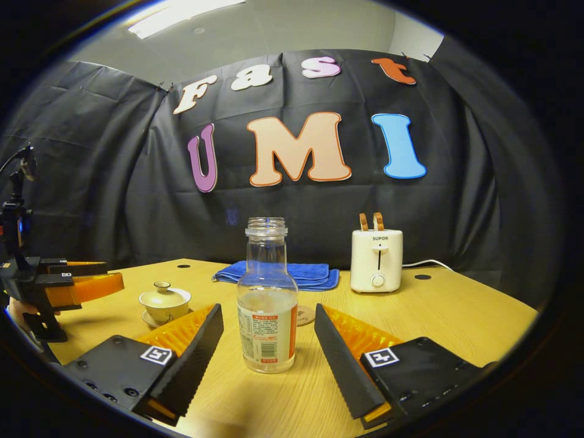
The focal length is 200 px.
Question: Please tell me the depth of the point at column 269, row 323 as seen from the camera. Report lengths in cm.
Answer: 14.9 cm

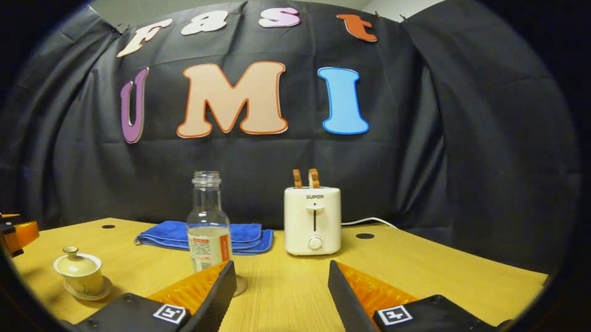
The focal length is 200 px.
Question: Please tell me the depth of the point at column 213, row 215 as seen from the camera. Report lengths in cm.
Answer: 22.4 cm

